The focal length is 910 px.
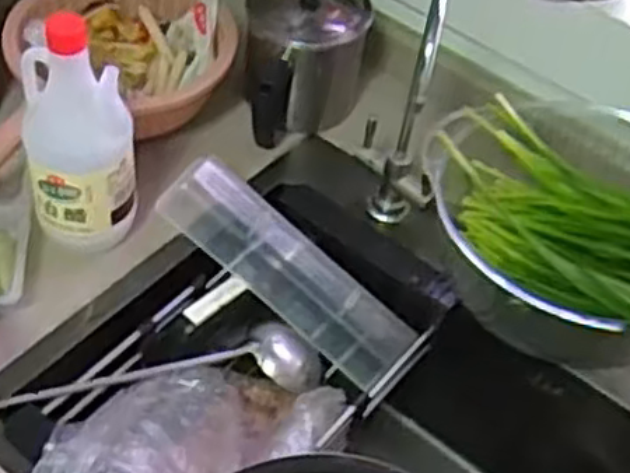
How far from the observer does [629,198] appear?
0.774 metres

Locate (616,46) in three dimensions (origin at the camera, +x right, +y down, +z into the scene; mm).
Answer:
(264, -166, 822)

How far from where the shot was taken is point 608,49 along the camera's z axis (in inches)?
32.50

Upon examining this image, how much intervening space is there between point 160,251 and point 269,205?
0.107m

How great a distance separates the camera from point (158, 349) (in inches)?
31.21

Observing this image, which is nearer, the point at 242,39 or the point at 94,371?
the point at 94,371

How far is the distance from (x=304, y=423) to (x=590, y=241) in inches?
10.89

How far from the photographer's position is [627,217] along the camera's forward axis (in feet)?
2.523

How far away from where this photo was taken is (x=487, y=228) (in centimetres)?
81.6

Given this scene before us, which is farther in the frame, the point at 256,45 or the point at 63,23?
the point at 256,45

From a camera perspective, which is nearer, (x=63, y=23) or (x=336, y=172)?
(x=63, y=23)

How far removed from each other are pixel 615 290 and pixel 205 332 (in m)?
0.338

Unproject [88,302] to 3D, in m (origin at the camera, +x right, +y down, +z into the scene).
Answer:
(-0.194, 0.057, 0.769)

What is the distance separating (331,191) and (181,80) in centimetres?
19.6

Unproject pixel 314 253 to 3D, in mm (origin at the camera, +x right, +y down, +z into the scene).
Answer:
(-1, 16, 832)

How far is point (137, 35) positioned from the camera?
92.4cm

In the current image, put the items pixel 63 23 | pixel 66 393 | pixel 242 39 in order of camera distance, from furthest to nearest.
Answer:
1. pixel 242 39
2. pixel 66 393
3. pixel 63 23

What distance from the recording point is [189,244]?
0.808 meters

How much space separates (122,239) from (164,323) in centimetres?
8.7

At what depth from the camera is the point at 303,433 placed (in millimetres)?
689

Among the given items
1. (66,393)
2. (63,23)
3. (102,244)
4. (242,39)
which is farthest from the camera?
(242,39)

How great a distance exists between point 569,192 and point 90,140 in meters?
0.405

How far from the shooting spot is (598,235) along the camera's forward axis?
762 millimetres
